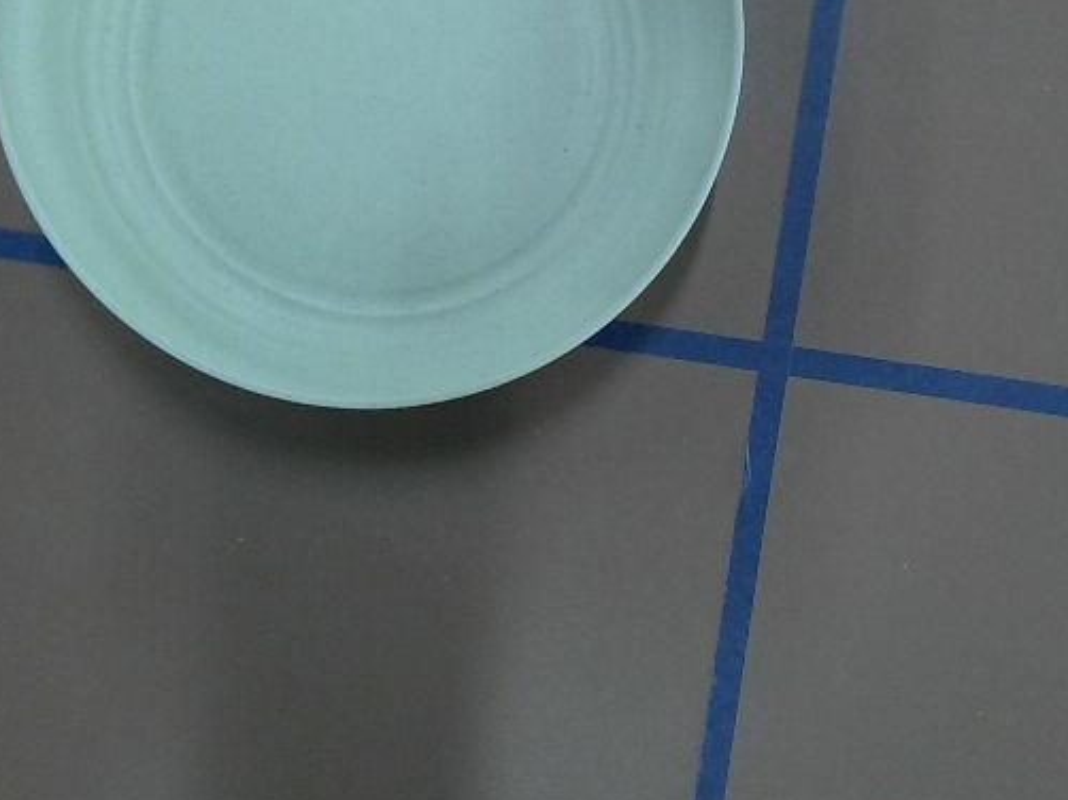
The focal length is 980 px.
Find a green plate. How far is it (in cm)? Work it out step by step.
Location: (366, 139)
Edges: (11, 167), (720, 167)
Apparent span = 720 − 11 = 709 px
True span ≈ 21.5 cm
Distance = focal length × true span / apparent span = 980 × 21.5 / 709 = 29.7 cm
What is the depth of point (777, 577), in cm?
33.7
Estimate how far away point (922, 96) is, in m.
0.337
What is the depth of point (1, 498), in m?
0.327
